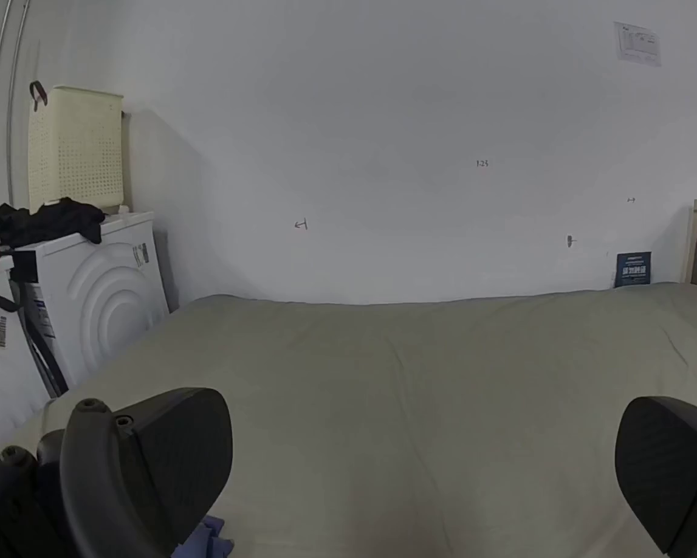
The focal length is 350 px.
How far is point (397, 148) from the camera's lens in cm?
107.5

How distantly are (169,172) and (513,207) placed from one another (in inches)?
52.39

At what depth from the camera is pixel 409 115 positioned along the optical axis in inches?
40.68

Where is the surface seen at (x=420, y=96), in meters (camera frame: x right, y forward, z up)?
(0.219, 1.006, 0.599)

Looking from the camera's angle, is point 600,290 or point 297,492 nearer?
point 297,492

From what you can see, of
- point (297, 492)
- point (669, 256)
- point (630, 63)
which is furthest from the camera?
point (669, 256)

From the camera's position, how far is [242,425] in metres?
0.618

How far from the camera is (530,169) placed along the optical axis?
1.005m

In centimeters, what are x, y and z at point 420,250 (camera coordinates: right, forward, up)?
(24.7, 116.4, 9.6)

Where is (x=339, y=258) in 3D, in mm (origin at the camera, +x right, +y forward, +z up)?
(-33, 1228, 73)

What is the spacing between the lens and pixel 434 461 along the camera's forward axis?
496mm

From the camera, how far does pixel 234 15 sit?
40.41 inches

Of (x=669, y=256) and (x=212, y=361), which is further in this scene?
(x=669, y=256)

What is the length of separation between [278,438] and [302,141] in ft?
3.045

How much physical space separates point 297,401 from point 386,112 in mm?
902

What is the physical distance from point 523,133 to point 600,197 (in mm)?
382

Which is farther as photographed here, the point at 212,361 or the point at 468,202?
the point at 468,202

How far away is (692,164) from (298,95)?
1.584m

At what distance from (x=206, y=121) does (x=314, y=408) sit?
3.585 feet

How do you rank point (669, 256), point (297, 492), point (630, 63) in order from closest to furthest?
point (297, 492) < point (630, 63) < point (669, 256)

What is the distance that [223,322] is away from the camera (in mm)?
1065

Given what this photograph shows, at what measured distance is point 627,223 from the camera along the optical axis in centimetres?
98.2

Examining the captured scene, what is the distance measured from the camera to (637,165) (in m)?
0.905
